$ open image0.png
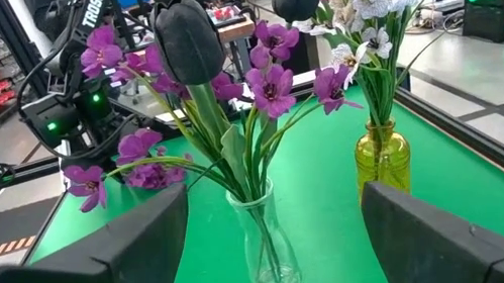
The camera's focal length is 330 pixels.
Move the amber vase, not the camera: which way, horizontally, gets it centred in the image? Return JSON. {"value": "left"}
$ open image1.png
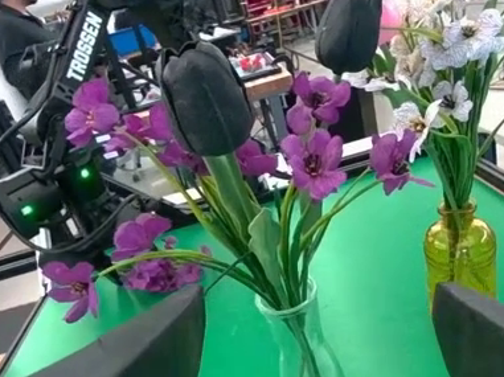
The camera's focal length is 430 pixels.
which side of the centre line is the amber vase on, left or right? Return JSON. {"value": "right"}
